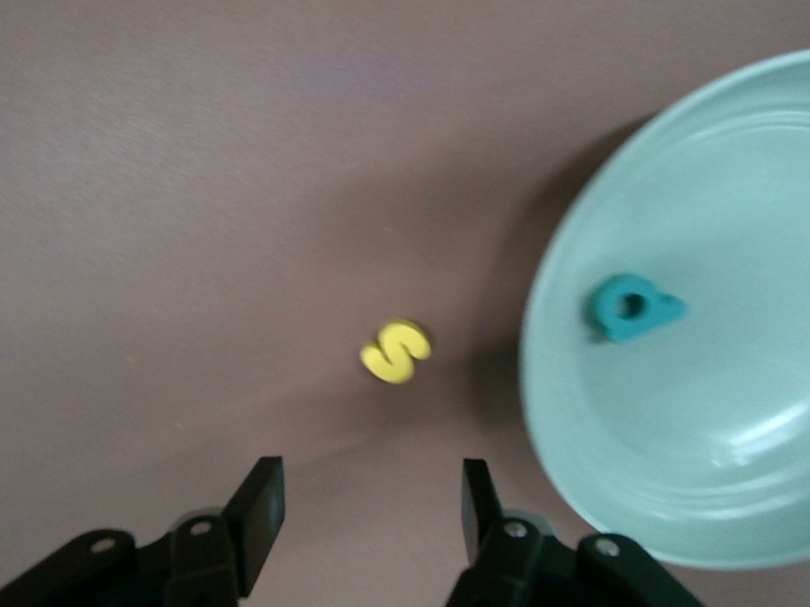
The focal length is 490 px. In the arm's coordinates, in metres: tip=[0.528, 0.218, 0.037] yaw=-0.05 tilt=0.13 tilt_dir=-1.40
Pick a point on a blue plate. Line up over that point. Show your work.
Blue plate: at (671, 433)
Spot straight below the gripper: (378, 420)
Gap right in the picture ≈ 0.127 m
Gap up in the picture ≈ -0.009 m
Picture right, in the arm's axes = (cos(yaw), sin(yaw)) = (cos(-0.05), sin(-0.05)) = (0.999, -0.050)
Picture up, in the arm's axes = (-sin(yaw), cos(yaw)) = (0.050, 0.999)
Move = gap right · picture right + gap up · picture up = 0.127 · (0.999, -0.050) + (-0.009) · (0.050, 0.999) = (0.126, -0.015) m
Goal = tip + move = (0.528, 0.218) + (0.126, -0.015) = (0.654, 0.203) m
Length of the move = √(0.126² + (-0.015)²) = 0.127 m
Lined up already (within 0.02 m)? 0.127 ≥ 0.02, so no
